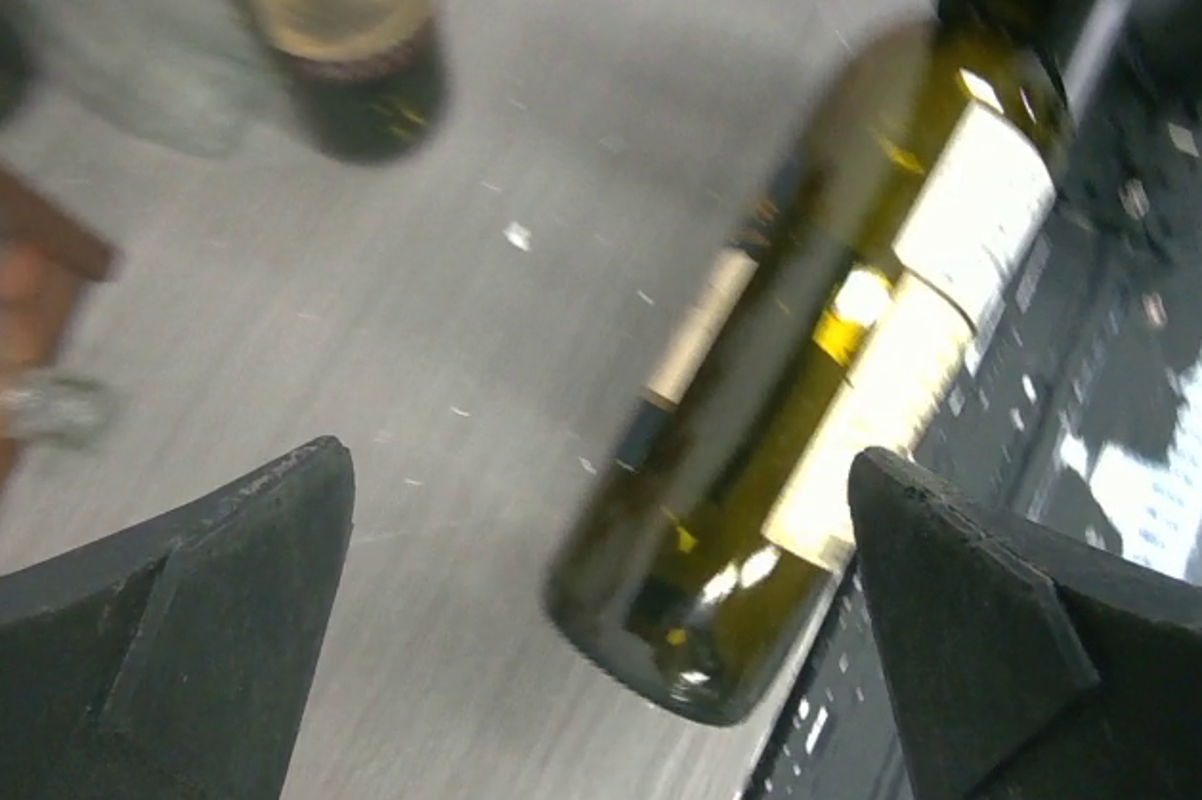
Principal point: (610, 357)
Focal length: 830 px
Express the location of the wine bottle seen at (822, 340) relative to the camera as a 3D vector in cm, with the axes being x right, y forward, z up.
(5.5, 21.6, 0.4)
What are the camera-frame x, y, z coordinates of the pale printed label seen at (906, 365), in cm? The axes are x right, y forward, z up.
(7.7, 21.4, -0.2)
